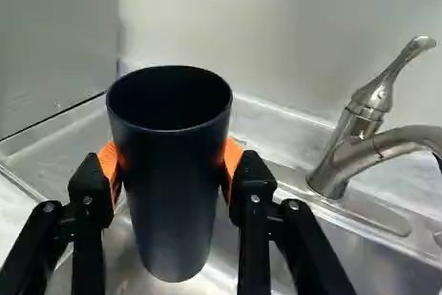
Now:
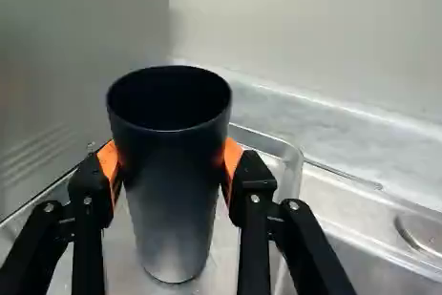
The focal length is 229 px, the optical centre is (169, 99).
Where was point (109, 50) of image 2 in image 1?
[71, 46]
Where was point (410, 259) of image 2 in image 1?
hidden
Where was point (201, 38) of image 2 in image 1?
[144, 43]
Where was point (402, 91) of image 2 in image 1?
[257, 82]
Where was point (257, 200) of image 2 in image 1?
on the gripper
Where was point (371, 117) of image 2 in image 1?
[239, 98]
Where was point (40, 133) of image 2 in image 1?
[26, 91]
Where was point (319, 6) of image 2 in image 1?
[210, 27]
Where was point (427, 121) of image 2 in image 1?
[271, 101]
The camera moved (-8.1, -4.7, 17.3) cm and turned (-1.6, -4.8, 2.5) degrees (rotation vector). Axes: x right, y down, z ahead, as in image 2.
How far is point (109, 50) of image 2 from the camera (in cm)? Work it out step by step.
Same point in image 1: (71, 46)
Lens distortion: small
Without the rotation = (71, 46) rotated by (1.6, 4.8, -2.5) degrees = (90, 45)
Parallax in x = 90 − 109 = -19 px
Pixels from centre = 90 − 169 = -79 px
Depth = (focal length × move right − pixels from centre × move ahead) / parallax = (229 × (-8.1) − (-79) × 17.3) / (-19) = (-1854.9 − (-1366.7)) / (-19) = -488.2 / (-19) = 25.7 cm
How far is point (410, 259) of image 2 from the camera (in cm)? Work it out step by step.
Same point in image 1: hidden, so can't triangulate
Depth by eye ≈ 22.5 cm
